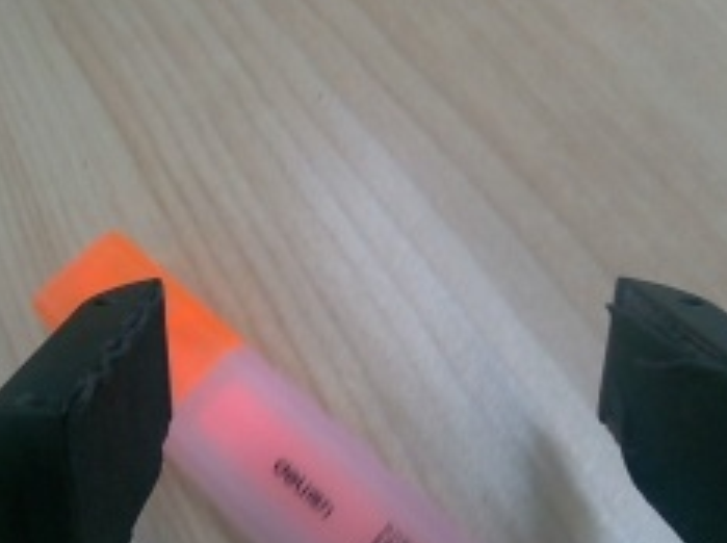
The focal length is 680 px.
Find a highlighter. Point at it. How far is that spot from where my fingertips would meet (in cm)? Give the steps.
Where the fingertips would meet: pixel (383, 322), depth: about 11.2 cm
Highlighter: pixel (326, 485), depth: about 11.3 cm
Forward = object depth - fingertip depth = 11.3 - 11.2 = 0.1 cm
Right of the fingertips: about -0.9 cm
Down from the fingertips: about 2.7 cm
Straight-line distance = sqrt(forward^2 + right^2 + down^2) = sqrt(0.1^2 + (-0.9)^2 + 2.7^2) = 2.8 cm
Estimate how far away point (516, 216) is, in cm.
15.1
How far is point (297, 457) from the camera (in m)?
0.115
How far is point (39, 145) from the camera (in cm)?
17.5
